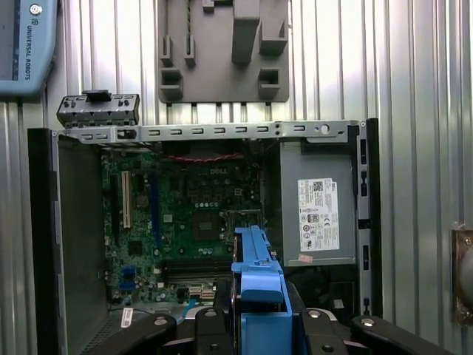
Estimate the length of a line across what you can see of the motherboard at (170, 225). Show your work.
Real size ≈ 24.1 cm
Edges: (104, 227), (262, 223)
Apparent size = √((262 − 104)² + (227 − 223)²) = 158 px
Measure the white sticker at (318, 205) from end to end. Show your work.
Real size ≈ 7.6 cm
Edges: (317, 179), (320, 249)
Apparent size = √((320 − 317)² + (249 − 179)²) = 70 px
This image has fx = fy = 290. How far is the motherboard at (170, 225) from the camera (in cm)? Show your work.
Distance = focal length × real size / apparent size = 290 × 24.1 / 158 = 44.2 cm
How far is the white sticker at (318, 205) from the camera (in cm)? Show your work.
Distance = focal length × real size / apparent size = 290 × 7.6 / 70 = 31.5 cm
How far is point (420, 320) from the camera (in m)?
0.480
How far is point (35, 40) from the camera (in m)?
0.426
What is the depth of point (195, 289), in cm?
44.7
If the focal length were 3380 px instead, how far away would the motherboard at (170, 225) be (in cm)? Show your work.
Distance = focal length × real size / apparent size = 3380 × 24.1 / 158 = 515.6 cm
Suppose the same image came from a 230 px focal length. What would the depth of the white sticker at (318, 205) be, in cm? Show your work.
Distance = focal length × real size / apparent size = 230 × 7.6 / 70 = 25.0 cm
